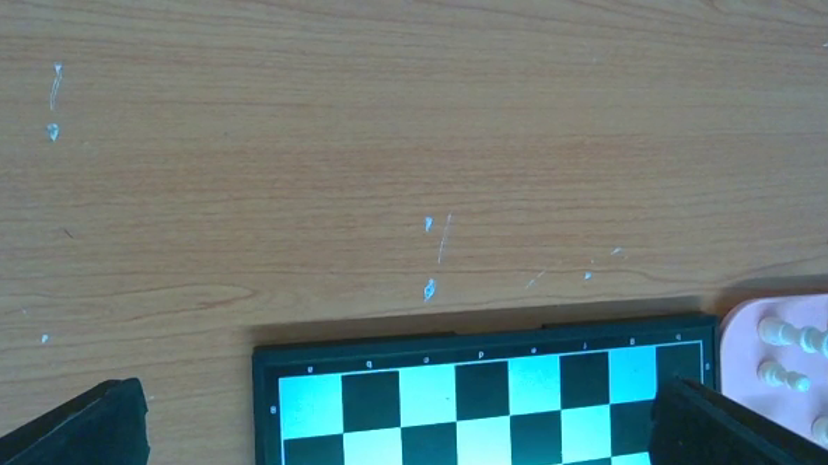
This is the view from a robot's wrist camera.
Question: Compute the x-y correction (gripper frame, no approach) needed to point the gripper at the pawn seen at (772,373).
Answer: Right: 241 millimeters, then down: 168 millimeters.

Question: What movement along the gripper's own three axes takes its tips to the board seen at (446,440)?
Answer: Right: 26 millimeters, then down: 169 millimeters, then forward: 151 millimeters.

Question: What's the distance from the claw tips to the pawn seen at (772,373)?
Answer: 358 millimeters.

